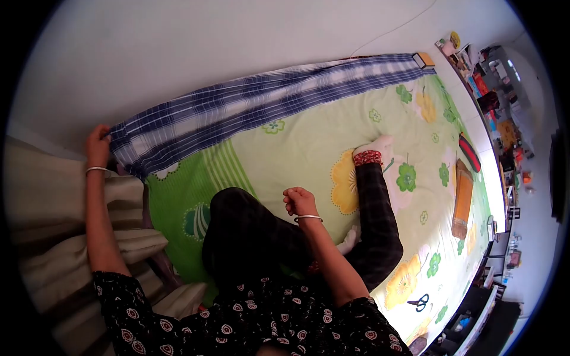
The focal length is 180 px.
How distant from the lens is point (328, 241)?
14.83 inches

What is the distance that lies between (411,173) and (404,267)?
0.44m

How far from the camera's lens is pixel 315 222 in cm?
39.6

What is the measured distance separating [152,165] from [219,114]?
0.814 feet

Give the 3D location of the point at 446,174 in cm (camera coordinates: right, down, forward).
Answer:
(101.0, -1.7, 81.1)

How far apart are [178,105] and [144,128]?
0.10 meters

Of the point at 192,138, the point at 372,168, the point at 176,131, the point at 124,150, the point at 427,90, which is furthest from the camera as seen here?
the point at 427,90

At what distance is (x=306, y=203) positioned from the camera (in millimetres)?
420

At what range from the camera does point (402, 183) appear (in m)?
0.70

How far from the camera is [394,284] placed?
1.986 feet

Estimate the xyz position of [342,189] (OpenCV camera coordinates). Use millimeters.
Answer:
(206, 46, 637)

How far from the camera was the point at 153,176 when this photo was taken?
1.510 feet

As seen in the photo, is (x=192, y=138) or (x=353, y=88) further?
(x=353, y=88)

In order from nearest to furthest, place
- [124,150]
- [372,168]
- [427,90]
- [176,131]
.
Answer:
[124,150], [176,131], [372,168], [427,90]

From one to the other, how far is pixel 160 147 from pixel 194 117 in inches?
4.99

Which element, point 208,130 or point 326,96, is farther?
point 326,96

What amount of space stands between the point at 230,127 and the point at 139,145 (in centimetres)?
31.3

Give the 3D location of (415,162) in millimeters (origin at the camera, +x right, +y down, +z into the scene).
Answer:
(647, -73, 743)

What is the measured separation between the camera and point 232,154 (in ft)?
1.85

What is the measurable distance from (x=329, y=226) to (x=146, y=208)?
1.976 ft

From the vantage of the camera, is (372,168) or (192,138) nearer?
(192,138)

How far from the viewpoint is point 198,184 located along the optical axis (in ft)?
1.74

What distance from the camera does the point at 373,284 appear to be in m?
0.42
